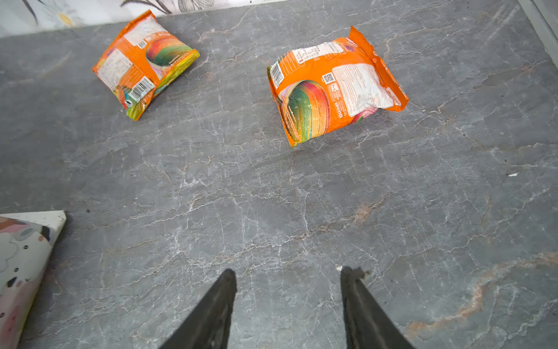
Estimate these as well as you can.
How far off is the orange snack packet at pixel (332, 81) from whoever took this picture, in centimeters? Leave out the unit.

21.7

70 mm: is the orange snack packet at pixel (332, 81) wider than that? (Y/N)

Y

